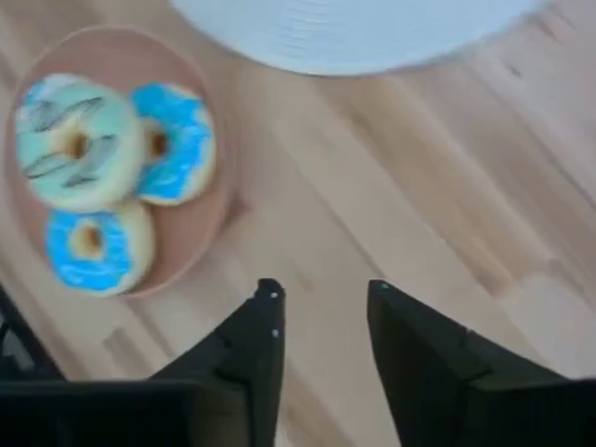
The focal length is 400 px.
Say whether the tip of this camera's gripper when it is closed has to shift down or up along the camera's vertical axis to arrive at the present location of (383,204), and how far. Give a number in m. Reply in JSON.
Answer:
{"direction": "up", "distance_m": 0.032}

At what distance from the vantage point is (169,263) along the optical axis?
0.288 m

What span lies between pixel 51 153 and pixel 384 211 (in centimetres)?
21.3

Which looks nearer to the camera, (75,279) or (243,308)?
(243,308)

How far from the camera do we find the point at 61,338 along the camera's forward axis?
13.40 inches

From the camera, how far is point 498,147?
247 mm

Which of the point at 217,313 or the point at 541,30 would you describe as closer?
the point at 541,30

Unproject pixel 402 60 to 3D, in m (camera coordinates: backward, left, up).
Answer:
(-0.254, -0.066, 0.102)

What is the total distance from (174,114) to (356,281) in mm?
164

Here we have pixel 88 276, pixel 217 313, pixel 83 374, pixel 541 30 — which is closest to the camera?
pixel 541 30

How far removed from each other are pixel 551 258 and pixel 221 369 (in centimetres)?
24.7

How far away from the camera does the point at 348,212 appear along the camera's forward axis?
273 mm

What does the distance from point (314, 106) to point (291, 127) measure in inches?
0.84

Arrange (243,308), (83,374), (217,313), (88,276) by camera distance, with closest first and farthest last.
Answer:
(243,308)
(88,276)
(217,313)
(83,374)

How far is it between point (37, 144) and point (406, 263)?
246 mm

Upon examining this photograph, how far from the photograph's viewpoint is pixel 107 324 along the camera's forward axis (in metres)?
0.327

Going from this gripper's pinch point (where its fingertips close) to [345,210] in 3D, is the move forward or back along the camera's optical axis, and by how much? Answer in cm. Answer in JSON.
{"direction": "forward", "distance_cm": 16.4}

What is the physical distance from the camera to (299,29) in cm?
26.9

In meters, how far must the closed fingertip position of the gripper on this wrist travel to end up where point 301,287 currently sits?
0.177

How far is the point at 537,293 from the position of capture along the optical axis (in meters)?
0.248

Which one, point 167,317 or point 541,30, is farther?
point 167,317

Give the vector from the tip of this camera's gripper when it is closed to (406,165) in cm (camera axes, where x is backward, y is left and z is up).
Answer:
(-15.2, -6.3, 5.7)

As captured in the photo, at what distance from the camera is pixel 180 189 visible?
0.266 m

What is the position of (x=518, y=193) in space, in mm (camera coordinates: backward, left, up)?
(-247, -133, 18)

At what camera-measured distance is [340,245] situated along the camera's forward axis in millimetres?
275

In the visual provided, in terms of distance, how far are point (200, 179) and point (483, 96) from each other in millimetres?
184

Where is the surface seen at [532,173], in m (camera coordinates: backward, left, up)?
(-0.244, -0.140, 0.030)
